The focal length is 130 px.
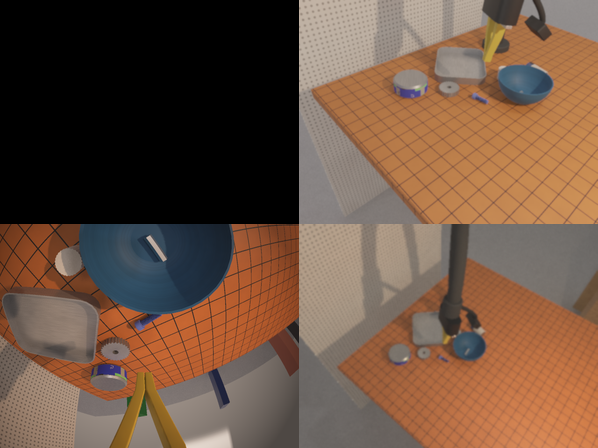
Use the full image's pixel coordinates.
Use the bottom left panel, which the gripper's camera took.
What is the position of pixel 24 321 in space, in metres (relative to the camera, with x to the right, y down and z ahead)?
(-0.216, -0.026, 0.150)

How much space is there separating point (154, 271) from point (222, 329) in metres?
0.19

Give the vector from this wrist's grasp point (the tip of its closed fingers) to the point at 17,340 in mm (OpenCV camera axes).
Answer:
(-245, -30, 40)

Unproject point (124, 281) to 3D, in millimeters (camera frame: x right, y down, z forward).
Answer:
(-25, -56, 125)

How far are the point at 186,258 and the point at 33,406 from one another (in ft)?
2.00

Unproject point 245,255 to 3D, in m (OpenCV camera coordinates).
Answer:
(0.153, -0.120, 0.136)

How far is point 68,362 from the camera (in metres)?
0.25

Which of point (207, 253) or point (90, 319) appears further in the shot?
point (90, 319)

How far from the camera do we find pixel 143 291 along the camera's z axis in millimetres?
135

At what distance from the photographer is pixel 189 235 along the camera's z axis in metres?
0.11

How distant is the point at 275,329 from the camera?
0.960ft

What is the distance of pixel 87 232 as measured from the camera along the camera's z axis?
2.66 inches

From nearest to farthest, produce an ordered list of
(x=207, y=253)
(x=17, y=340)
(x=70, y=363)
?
(x=207, y=253), (x=17, y=340), (x=70, y=363)

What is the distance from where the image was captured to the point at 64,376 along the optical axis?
0.958ft

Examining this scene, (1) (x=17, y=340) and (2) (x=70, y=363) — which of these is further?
(2) (x=70, y=363)

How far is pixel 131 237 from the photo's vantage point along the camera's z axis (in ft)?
0.36

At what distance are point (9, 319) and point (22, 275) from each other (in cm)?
8.5

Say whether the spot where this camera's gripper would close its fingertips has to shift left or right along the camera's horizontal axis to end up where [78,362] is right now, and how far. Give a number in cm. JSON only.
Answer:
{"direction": "left", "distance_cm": 13.0}

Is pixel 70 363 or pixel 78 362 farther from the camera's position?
pixel 70 363

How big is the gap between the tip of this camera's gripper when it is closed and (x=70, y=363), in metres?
0.22

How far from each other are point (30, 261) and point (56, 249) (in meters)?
0.04

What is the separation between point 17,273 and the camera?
9.7 cm

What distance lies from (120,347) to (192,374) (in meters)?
0.25

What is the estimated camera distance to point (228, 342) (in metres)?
0.28

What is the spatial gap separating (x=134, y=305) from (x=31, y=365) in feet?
1.75

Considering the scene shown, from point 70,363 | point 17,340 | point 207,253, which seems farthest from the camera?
point 70,363

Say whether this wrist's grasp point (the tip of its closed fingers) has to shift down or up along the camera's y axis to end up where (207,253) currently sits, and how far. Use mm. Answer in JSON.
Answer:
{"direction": "up", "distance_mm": 125}
